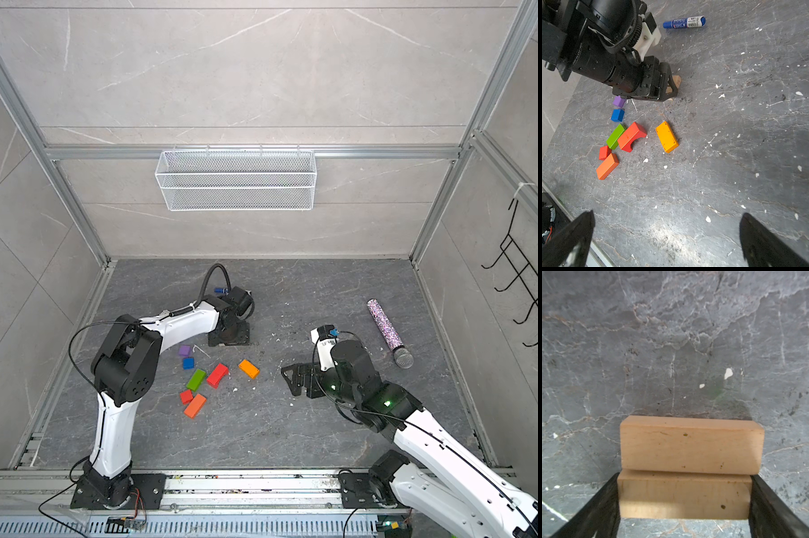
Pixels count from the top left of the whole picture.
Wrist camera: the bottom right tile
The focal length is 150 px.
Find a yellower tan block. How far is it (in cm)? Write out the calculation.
Location: (683, 496)
Edge pixels: (618, 493), (750, 496)
Apparent size = √((750 - 618)² + (496 - 493)²) = 132 px
True size ≈ 7.2 cm
Depth = focal length · true size / apparent size = 150 · 7.2 / 132 = 8.2 cm
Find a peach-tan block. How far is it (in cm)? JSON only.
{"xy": [691, 447], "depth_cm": 7.8}
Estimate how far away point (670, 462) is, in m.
0.080
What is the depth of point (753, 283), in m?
0.078
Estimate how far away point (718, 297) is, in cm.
7.9
